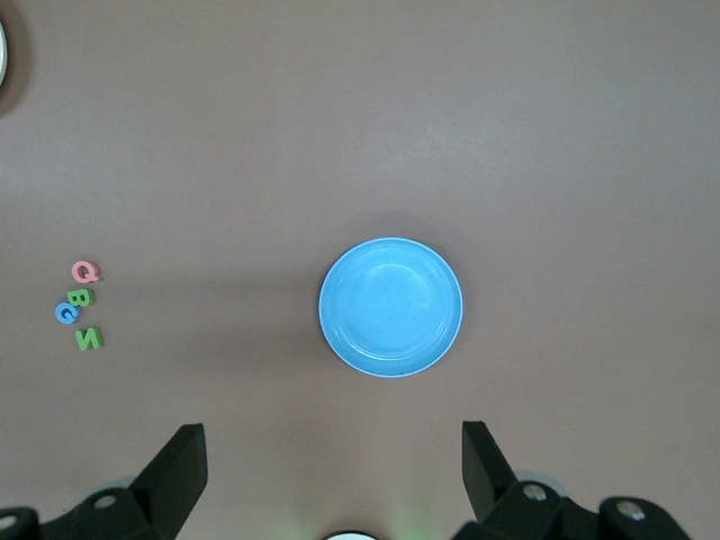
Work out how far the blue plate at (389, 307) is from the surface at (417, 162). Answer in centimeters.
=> 20.3 centimeters
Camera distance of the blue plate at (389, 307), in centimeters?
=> 61.4 centimeters
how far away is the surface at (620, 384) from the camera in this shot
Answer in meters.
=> 0.625 meters
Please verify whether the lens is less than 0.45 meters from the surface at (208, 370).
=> no
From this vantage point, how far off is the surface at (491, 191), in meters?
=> 0.591 meters
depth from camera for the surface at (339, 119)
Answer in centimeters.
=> 58.3 centimeters
